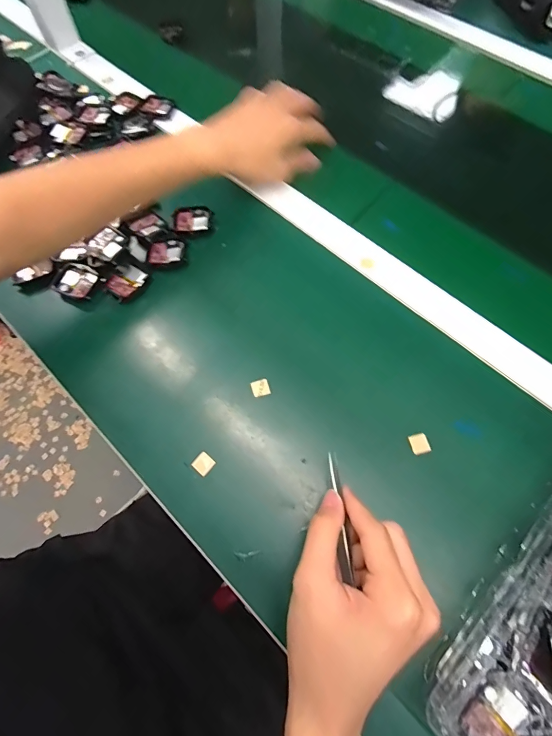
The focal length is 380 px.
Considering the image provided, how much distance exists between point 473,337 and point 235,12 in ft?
4.766

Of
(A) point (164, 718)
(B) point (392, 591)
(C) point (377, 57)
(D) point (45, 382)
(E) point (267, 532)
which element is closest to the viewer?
(B) point (392, 591)

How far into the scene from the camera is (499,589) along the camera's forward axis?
0.875ft

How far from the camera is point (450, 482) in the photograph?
14.07 inches

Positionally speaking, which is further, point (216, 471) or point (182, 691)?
point (182, 691)

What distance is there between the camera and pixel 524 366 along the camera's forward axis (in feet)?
1.247

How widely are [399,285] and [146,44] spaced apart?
2.491 ft

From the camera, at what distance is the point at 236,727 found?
41.8 centimetres

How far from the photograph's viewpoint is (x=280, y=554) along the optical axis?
1.003ft

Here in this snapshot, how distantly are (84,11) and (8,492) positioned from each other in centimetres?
111.3

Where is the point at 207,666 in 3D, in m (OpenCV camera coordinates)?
(-0.079, 0.346, 0.442)

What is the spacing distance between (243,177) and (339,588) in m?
0.392

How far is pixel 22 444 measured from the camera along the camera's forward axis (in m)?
1.110

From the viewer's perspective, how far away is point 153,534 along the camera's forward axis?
48.0cm

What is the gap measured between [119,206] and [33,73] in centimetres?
36.1

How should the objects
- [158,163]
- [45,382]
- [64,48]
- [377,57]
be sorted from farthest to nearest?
[45,382] > [377,57] > [64,48] > [158,163]

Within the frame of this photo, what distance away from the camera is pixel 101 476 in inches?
41.27

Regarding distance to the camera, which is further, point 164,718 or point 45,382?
point 45,382

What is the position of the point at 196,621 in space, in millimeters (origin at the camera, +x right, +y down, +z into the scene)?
(-95, 306, 460)

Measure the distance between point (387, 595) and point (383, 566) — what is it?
16 millimetres

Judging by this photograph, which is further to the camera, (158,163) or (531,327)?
(531,327)

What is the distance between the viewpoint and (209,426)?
0.349 metres

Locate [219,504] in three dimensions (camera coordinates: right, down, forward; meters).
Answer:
(-0.048, 0.116, 0.324)
